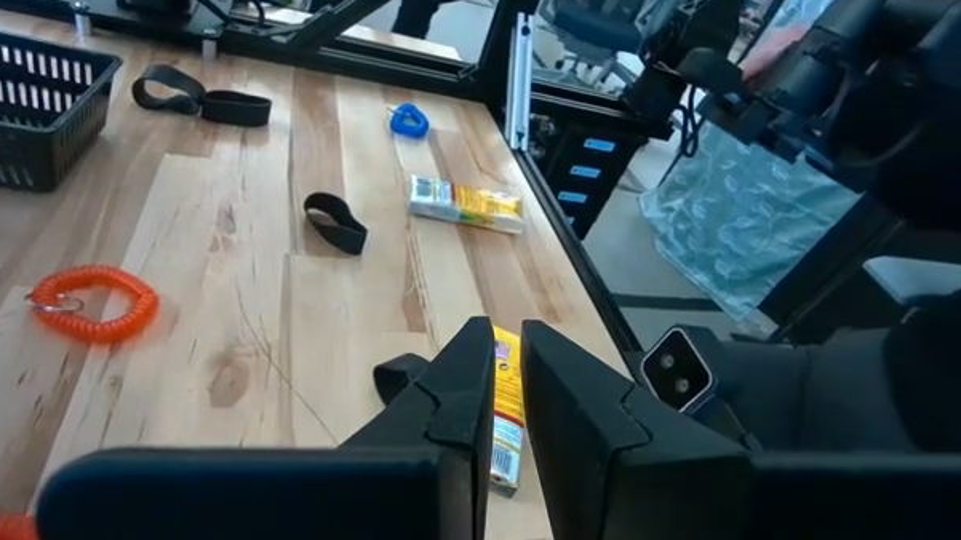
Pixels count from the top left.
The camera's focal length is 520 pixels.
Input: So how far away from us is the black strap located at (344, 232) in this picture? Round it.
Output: 0.35m
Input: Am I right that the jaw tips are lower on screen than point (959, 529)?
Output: No
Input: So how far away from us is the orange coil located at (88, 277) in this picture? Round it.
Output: 0.28m
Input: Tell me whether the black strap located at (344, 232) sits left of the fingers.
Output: Yes
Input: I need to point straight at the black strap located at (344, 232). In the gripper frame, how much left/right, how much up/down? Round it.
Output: Left by 0.09m and down by 0.05m
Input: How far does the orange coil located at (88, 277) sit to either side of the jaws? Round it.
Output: Left by 0.21m
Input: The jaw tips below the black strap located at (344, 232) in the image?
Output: Yes
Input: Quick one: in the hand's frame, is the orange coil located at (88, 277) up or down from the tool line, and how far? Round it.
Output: Down by 0.05m
